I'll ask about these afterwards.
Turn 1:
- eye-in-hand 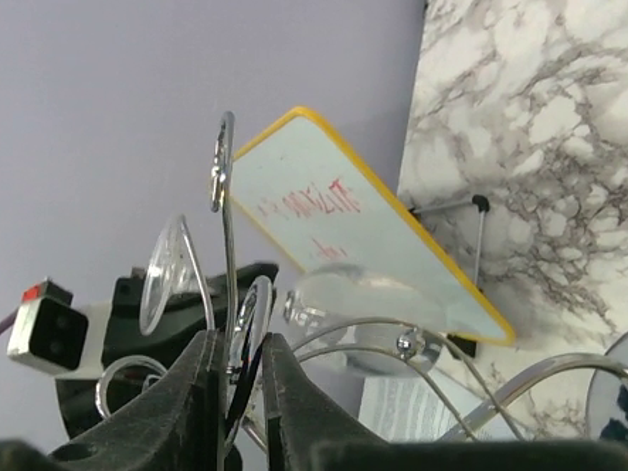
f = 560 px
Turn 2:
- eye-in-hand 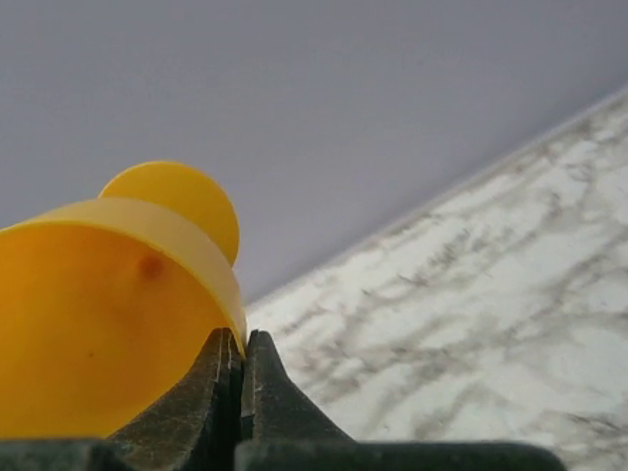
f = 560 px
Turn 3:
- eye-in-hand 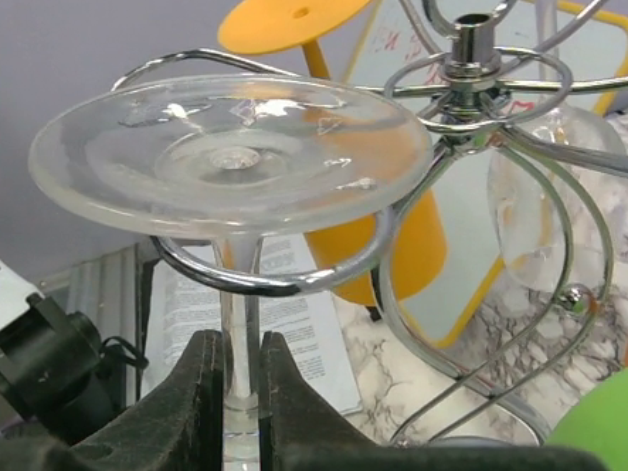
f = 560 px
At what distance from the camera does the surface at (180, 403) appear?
9 centimeters
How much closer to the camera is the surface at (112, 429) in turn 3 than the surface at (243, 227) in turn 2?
70 centimeters
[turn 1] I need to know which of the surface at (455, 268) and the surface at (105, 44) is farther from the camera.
the surface at (105, 44)
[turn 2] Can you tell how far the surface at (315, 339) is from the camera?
72 centimeters
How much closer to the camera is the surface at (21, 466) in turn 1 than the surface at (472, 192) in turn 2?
69 centimeters
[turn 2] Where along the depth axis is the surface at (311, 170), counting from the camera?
73 centimeters
